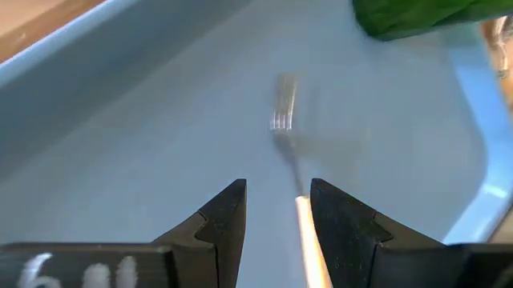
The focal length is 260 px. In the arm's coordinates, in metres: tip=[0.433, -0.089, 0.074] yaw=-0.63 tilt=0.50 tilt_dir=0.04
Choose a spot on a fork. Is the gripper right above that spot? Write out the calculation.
Fork: pixel (281, 112)
Spot straight below the gripper: (228, 168)
Gap right in the picture: about 0.042 m
Gap up in the picture: about 0.041 m
Picture right, in the arm's axes = (cos(yaw), sin(yaw)) = (cos(-0.63), sin(-0.63)) = (0.808, -0.589)
Picture up, in the arm's axes = (-sin(yaw), cos(yaw)) = (0.589, 0.808)
Move = gap right * picture right + gap up * picture up = 0.042 * (0.808, -0.589) + 0.041 * (0.589, 0.808) = (0.058, 0.008) m
New position = tip + move = (0.433, -0.089) + (0.058, 0.008) = (0.491, -0.081) m
Distance to move = sqrt(0.058^2 + 0.008^2) = 0.059 m
Lined up (within 0.02 m)? 0.059 >= 0.02, so no
